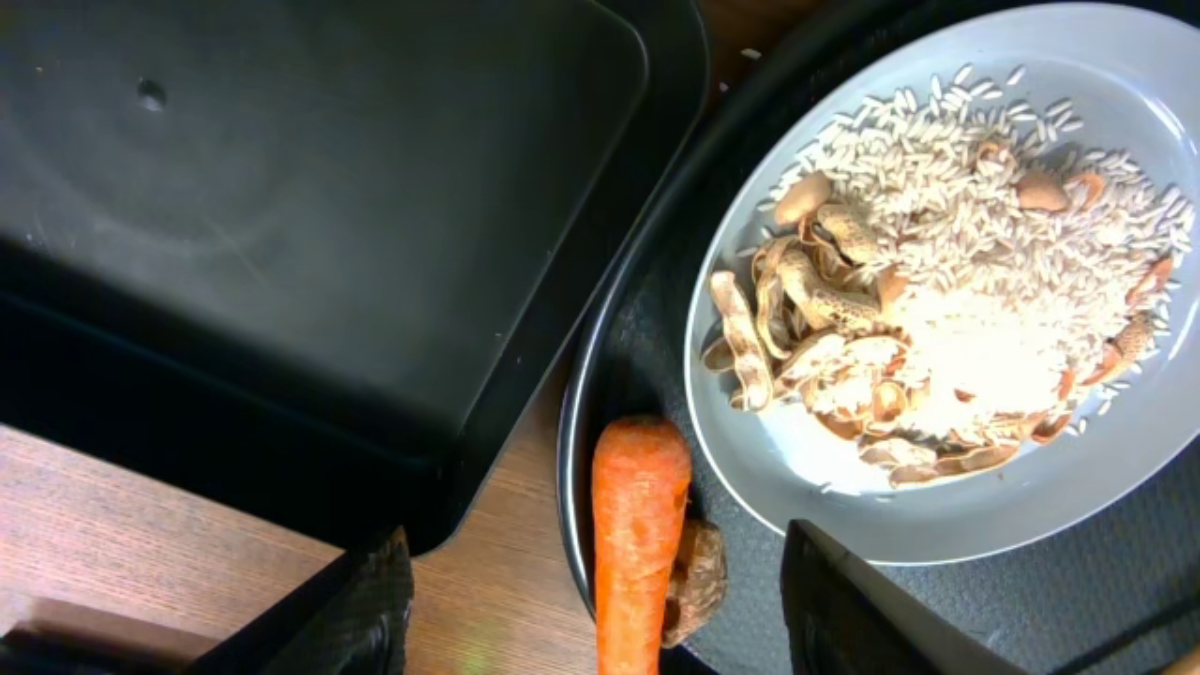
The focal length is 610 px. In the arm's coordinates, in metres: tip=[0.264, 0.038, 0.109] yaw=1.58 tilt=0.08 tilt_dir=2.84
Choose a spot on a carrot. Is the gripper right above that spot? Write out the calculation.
Carrot: pixel (644, 460)
Spot straight below the gripper: (590, 330)
Error right in the picture ≈ 0.017 m
Error up in the picture ≈ -0.040 m
Picture right, in the arm's axes = (cos(yaw), sin(yaw)) = (cos(1.58), sin(1.58)) = (-0.009, 1.000)
Picture up, in the arm's axes = (-sin(yaw), cos(yaw)) = (-1.000, -0.009)
Move = error right × picture right + error up × picture up = 0.017 × (-0.009, 1.000) + (-0.040) × (-1.000, -0.009) = (0.040, 0.017) m
New position = tip + move = (0.264, 0.038) + (0.040, 0.017) = (0.304, 0.055) m
Distance to move = √(0.040² + 0.017²) = 0.043 m
Lined up (within 0.02 m)? 0.043 ≥ 0.02, so no
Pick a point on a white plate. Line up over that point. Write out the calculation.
White plate: pixel (1110, 55)
Spot straight below the gripper: (590, 330)
Error right in the picture ≈ 0.144 m
Error up in the picture ≈ 0.080 m
Picture right, in the arm's axes = (cos(yaw), sin(yaw)) = (cos(1.58), sin(1.58)) = (-0.009, 1.000)
Picture up, in the arm's axes = (-sin(yaw), cos(yaw)) = (-1.000, -0.009)
Move = error right × picture right + error up × picture up = 0.144 × (-0.009, 1.000) + 0.080 × (-1.000, -0.009) = (-0.081, 0.143) m
New position = tip + move = (0.264, 0.038) + (-0.081, 0.143) = (0.183, 0.181) m
Distance to move = √((-0.081)² + 0.143²) = 0.164 m
Lined up before the move (within 0.02 m)? 0.164 ≥ 0.02, so no
